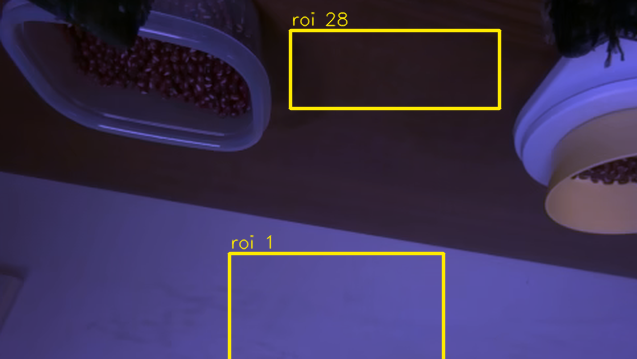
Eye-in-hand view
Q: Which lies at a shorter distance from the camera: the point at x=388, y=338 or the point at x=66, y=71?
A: point at x=66, y=71
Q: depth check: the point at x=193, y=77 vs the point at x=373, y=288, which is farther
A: point at x=373, y=288
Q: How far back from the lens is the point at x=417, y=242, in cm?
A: 63.2
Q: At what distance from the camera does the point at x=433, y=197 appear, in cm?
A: 50.8
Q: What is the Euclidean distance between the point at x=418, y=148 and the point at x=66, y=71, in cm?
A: 30.4
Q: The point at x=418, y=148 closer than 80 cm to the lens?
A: yes
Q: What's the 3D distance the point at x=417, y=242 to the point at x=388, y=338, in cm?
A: 14.8
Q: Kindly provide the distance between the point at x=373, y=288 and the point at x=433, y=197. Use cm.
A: 17.0
